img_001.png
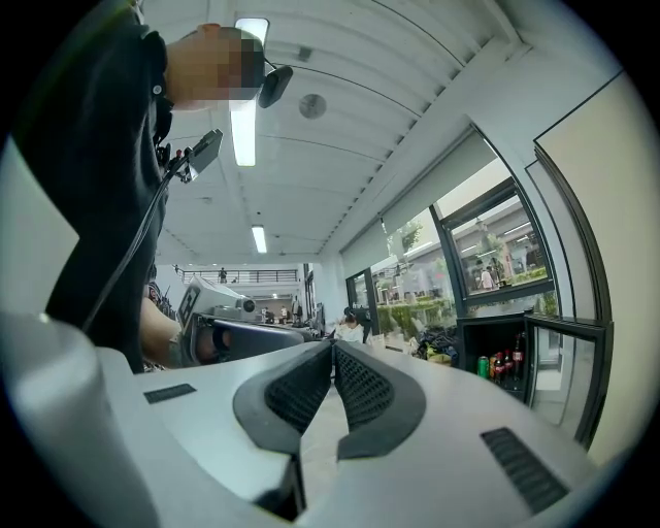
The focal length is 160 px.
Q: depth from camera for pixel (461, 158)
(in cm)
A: Around 112.9 cm.
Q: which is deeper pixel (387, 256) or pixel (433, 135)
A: Pixel (387, 256).
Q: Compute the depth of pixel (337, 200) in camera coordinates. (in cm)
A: Around 252.1 cm.
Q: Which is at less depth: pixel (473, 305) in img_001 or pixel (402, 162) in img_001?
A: Pixel (473, 305) in img_001.
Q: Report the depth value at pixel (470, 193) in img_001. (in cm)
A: Around 117.4 cm.
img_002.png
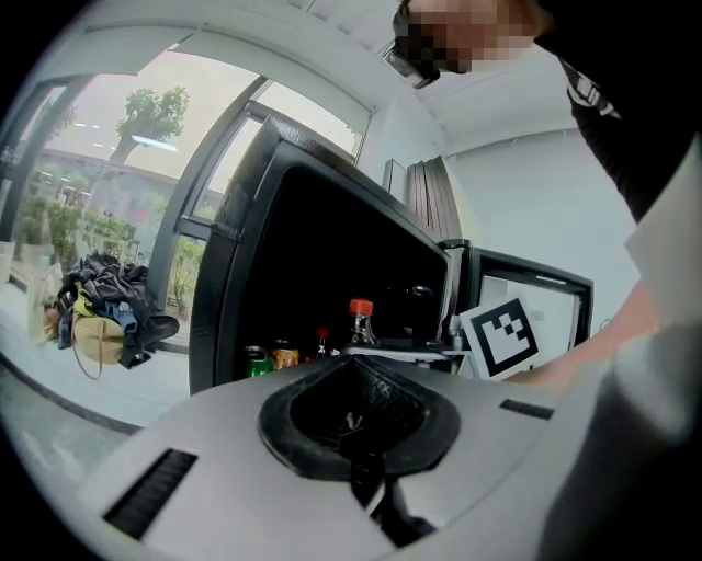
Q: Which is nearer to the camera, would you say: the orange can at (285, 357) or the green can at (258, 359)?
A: The green can.
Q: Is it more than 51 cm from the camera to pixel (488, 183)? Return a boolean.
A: True
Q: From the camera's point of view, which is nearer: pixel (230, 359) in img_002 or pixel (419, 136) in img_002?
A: Pixel (230, 359) in img_002.
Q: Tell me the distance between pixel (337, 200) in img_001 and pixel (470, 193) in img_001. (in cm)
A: Around 190.1 cm.
